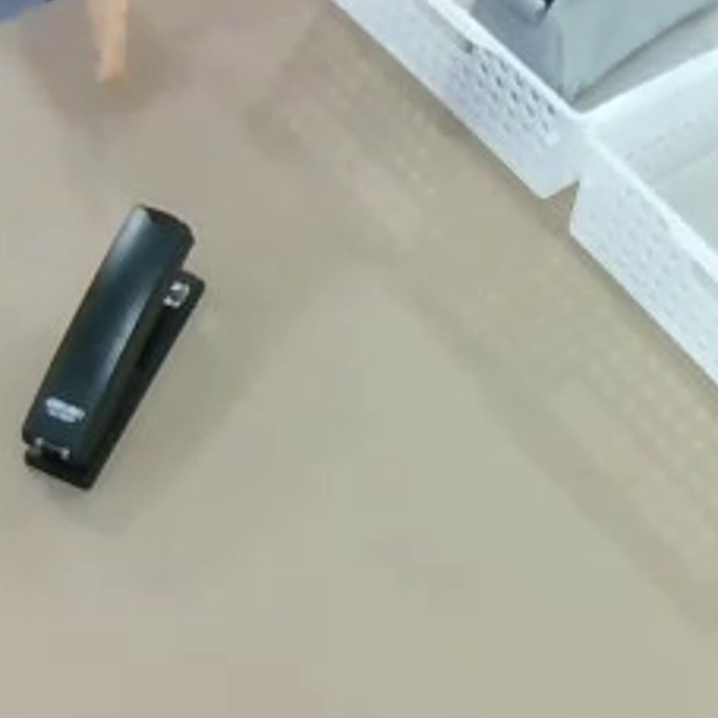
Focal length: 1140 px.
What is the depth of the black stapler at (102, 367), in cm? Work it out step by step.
True size ≈ 12.1 cm
Endpoints: (46, 471), (182, 222)
Size in pixels = √((182 − 46)² + (471 − 222)²) = 284 px
Depth = focal length × true size / size in pixels = 1140 × 12.1 / 284 = 48.6 cm
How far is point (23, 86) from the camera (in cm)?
58.6
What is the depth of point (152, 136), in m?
0.58
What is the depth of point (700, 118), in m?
0.60
